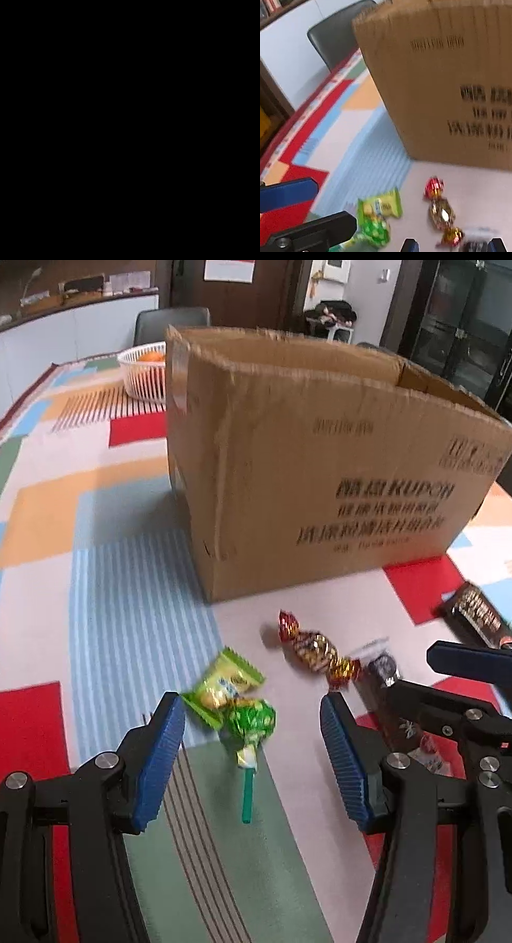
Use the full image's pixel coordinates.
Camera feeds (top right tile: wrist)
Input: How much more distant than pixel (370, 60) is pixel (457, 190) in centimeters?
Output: I'd say 3.0 cm.
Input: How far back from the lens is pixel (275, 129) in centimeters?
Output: It's 106.1 cm away.
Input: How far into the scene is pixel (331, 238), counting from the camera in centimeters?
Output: Estimated at 11.4 cm.
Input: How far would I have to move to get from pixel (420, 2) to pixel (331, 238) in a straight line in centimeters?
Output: It's about 22.8 cm.
